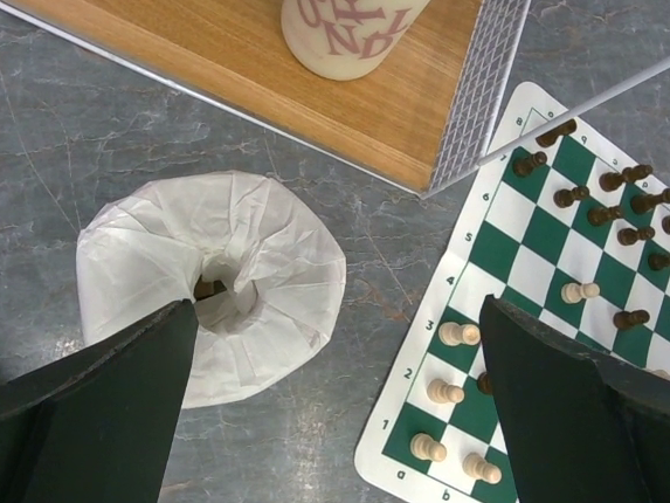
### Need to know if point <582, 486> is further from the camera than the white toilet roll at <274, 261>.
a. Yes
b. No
b

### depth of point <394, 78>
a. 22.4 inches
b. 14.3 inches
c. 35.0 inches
b

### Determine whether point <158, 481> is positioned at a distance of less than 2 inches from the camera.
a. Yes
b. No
b

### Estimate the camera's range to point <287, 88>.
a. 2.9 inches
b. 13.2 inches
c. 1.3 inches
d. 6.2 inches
b

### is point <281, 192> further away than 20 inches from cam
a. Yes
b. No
b

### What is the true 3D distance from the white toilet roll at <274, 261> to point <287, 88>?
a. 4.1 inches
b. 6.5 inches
b

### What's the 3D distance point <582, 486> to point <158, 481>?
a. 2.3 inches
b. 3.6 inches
b

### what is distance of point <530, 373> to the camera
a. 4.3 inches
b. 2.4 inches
a

